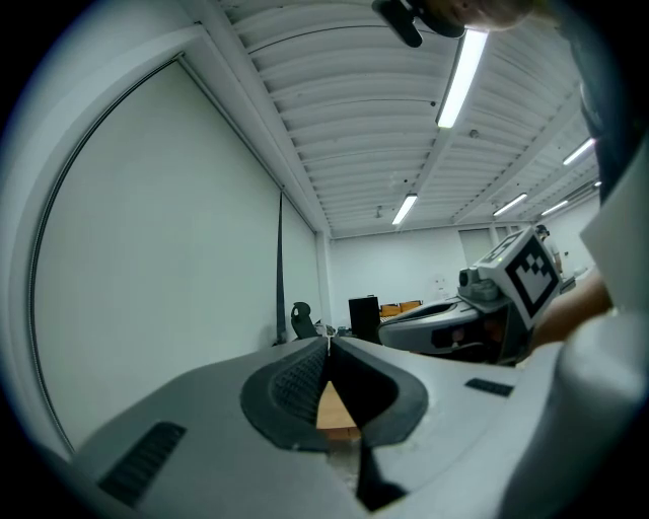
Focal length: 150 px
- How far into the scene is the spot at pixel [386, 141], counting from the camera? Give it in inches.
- Around 64.8 inches
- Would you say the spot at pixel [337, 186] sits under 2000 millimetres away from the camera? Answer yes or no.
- No
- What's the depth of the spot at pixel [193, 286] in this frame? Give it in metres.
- Around 0.663 metres
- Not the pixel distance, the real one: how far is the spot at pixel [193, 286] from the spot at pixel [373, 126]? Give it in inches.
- Around 90.6 inches
